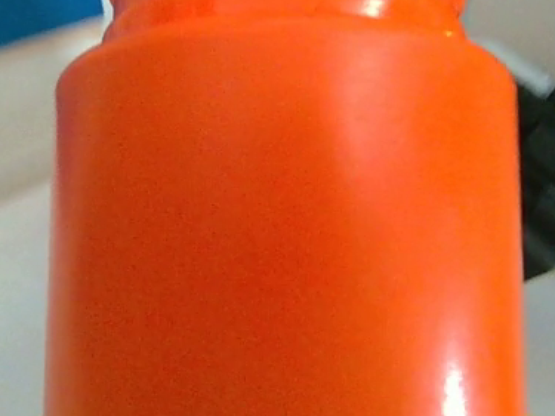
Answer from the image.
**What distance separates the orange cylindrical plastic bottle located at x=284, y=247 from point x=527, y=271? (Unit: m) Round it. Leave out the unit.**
0.18

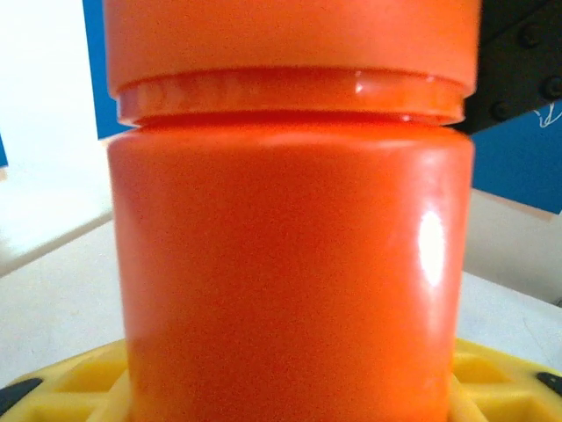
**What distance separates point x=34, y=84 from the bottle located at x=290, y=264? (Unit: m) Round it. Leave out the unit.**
0.48

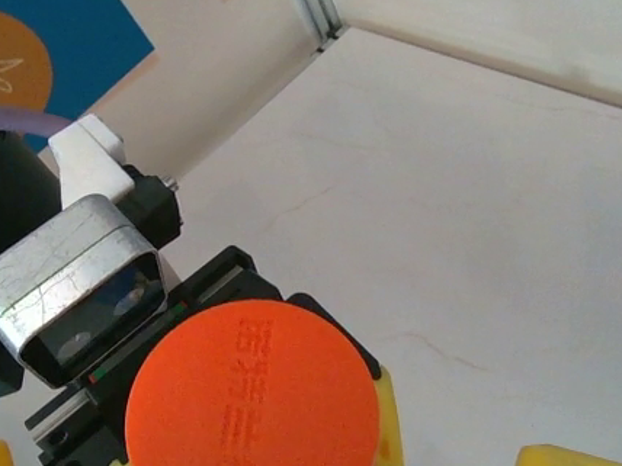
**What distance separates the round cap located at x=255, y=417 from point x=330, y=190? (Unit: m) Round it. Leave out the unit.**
0.55

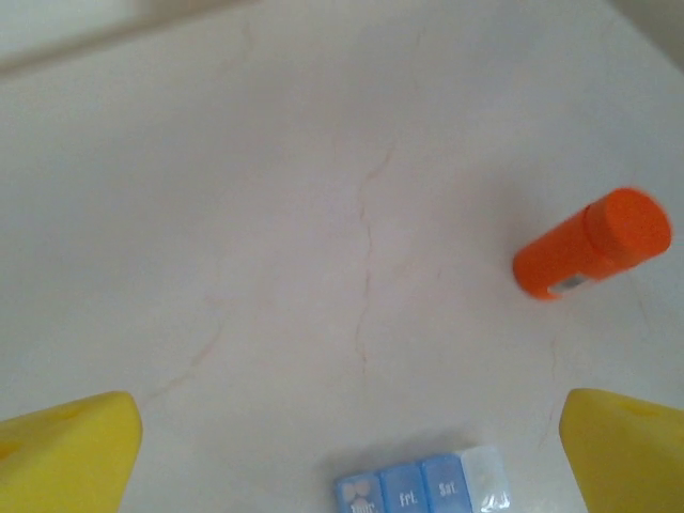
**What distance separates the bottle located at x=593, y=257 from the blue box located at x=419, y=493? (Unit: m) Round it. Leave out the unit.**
0.20

